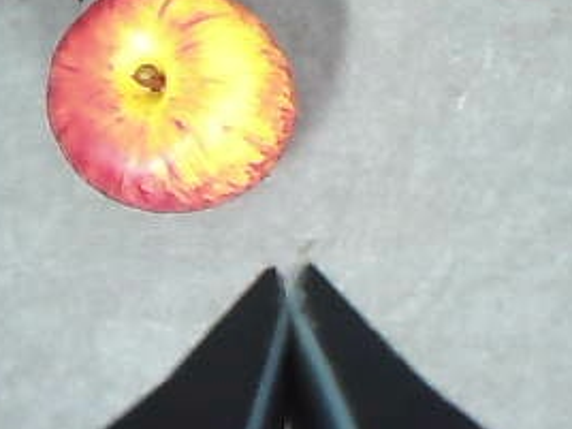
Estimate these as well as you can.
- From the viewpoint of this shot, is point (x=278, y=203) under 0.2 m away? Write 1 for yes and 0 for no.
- 0
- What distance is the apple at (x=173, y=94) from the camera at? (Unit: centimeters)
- ~28.4 cm
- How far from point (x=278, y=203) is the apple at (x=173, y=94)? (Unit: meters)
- ~0.073 m
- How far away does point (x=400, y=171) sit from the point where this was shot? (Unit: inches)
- ~13.0 in
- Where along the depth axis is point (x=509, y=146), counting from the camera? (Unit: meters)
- ~0.321 m
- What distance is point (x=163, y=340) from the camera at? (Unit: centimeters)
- ~35.6 cm
